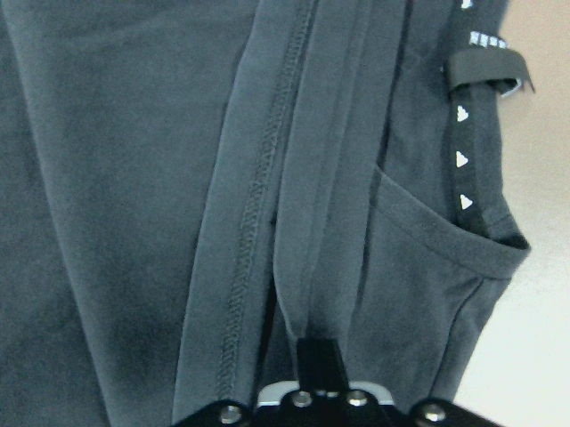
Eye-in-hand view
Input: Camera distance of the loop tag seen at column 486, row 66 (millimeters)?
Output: 180 mm.
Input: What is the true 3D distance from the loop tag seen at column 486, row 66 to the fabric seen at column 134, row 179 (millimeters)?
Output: 158 mm.
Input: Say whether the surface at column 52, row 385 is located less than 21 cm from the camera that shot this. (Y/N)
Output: Y.
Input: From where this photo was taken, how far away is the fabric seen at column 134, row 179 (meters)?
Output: 0.164 m.
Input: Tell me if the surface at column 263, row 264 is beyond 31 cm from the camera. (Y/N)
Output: N.
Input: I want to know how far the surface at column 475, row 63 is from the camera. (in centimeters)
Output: 18.0 cm.
